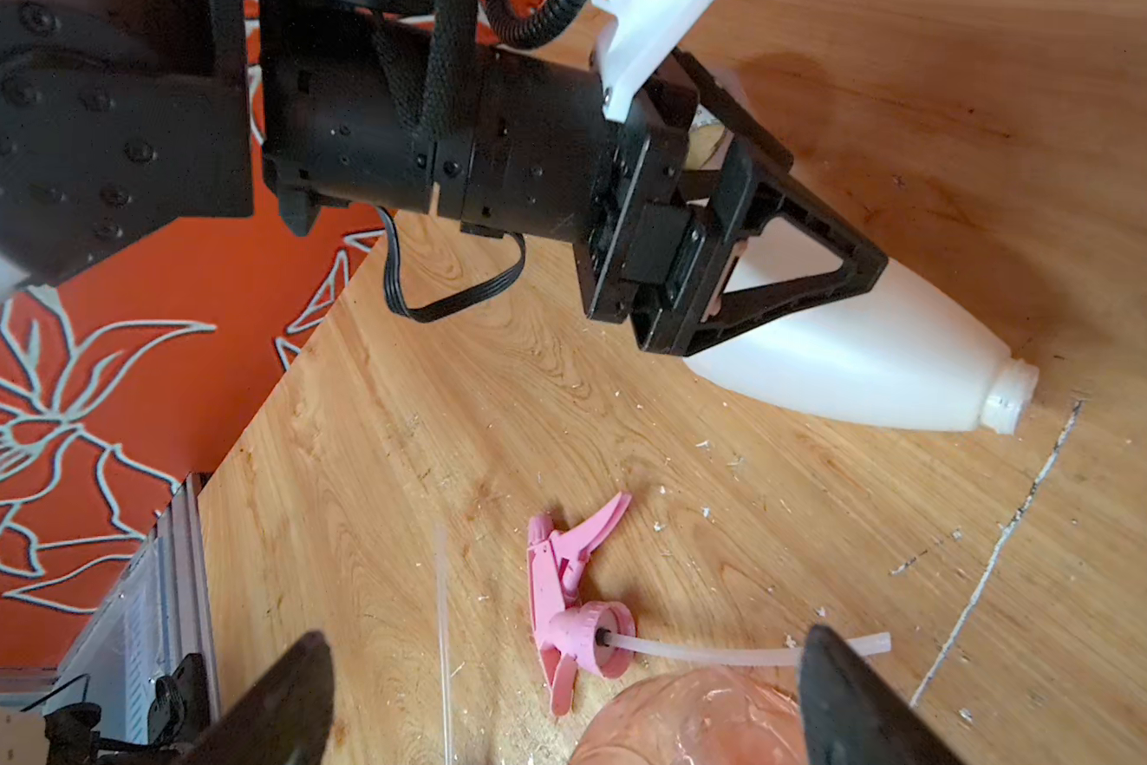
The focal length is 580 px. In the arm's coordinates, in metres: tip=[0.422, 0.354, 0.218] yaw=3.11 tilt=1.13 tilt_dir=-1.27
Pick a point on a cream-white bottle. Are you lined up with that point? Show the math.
Cream-white bottle: at (881, 354)
Spot straight below the gripper: (853, 698)
Offset right in the picture ≈ 0.048 m
Offset up in the picture ≈ 0.098 m
Picture right, in the arm's axes = (cos(yaw), sin(yaw)) = (cos(3.11), sin(3.11)) = (-1.000, 0.032)
Picture up, in the arm's axes = (-sin(yaw), cos(yaw)) = (-0.032, -1.000)
Move = offset right · picture right + offset up · picture up = 0.048 · (-1.000, 0.032) + 0.098 · (-0.032, -1.000) = (-0.051, -0.096) m
New position = tip + move = (0.422, 0.354) + (-0.051, -0.096) = (0.371, 0.258) m
Length of the move = √((-0.051)² + (-0.096)²) = 0.109 m
Lined up (within 0.02 m)? 0.109 ≥ 0.02, so no
